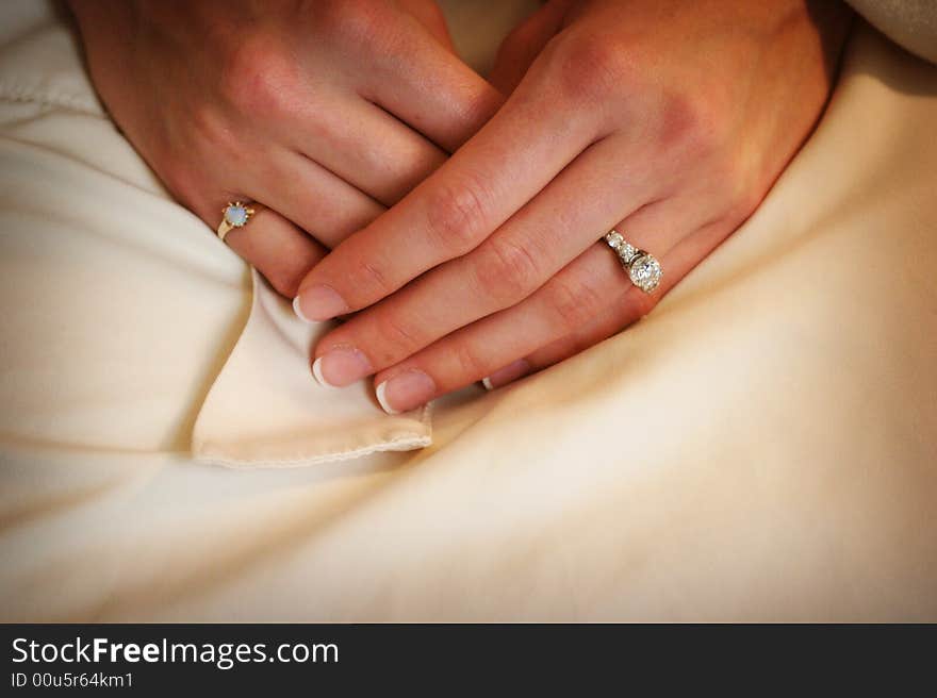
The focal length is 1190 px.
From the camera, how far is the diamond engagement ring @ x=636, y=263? 28.0 cm
